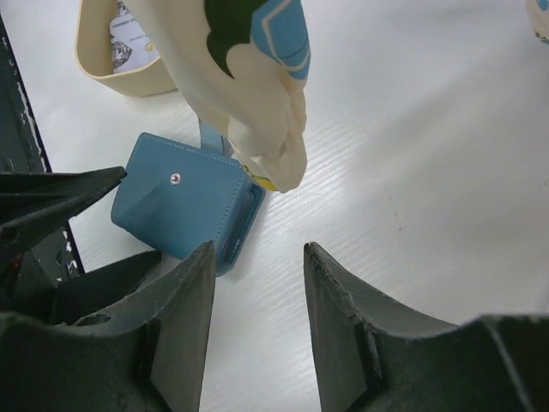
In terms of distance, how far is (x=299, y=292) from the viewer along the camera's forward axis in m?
0.24

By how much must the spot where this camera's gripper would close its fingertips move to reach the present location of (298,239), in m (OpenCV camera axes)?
(0.022, 0.005, 0.098)

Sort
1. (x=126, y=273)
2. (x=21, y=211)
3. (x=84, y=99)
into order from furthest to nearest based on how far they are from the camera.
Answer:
(x=84, y=99)
(x=126, y=273)
(x=21, y=211)

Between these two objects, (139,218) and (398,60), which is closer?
(398,60)

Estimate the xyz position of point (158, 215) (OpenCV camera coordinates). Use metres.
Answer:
(-0.084, 0.006, 0.265)

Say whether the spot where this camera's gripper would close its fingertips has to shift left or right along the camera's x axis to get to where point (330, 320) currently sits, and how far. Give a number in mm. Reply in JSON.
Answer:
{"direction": "right", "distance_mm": 19}

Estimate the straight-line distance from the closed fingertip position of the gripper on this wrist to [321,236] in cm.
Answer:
10.0

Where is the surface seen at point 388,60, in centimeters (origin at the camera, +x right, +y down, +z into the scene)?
(7.4, -9.5, 24.4)

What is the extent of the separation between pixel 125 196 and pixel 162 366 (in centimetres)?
23.4

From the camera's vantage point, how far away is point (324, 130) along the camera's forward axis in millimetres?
252

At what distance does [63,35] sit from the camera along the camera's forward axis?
1.192 ft

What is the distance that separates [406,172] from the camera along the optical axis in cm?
23.0

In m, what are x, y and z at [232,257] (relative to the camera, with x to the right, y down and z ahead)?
(-0.029, 0.035, 0.255)

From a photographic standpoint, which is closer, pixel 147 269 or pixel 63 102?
pixel 147 269

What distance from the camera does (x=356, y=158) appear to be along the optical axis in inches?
9.53

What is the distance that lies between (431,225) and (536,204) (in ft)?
0.17

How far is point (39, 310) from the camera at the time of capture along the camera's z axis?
0.23 metres

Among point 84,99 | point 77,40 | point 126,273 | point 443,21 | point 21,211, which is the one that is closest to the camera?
point 21,211

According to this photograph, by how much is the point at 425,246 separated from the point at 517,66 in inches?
4.60

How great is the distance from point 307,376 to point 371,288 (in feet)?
0.52

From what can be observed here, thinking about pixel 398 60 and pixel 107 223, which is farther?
pixel 107 223

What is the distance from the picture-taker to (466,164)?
219mm

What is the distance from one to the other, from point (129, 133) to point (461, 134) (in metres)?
0.25

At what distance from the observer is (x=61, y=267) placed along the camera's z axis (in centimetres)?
31.6

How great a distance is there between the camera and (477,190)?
21.5 centimetres

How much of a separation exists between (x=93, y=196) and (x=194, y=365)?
15.4 cm

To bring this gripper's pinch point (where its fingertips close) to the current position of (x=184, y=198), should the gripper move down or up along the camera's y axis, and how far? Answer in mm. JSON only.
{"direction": "up", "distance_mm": 22}
